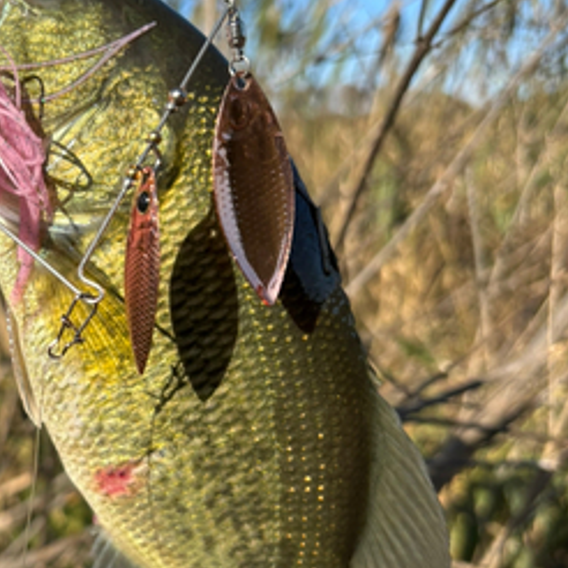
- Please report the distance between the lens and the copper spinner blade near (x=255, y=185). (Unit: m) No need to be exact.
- 0.25 m
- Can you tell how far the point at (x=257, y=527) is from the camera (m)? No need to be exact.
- 0.32 m
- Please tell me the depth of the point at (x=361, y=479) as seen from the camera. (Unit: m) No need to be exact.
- 0.33 m
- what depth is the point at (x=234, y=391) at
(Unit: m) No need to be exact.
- 0.31 m
